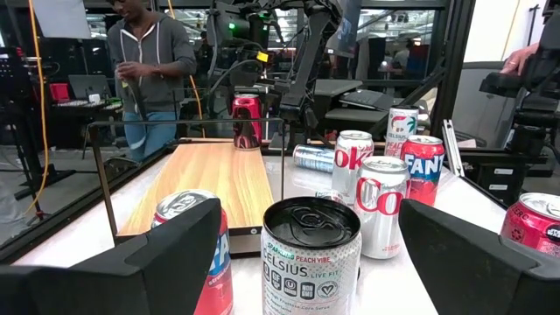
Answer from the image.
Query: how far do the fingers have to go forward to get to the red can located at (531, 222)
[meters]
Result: 0.11 meters
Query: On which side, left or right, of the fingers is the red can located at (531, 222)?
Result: right
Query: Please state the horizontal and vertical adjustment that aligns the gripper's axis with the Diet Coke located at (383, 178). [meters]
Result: right: 0.10 meters / down: 0.07 meters
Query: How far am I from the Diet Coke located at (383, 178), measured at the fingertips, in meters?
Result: 0.24 meters
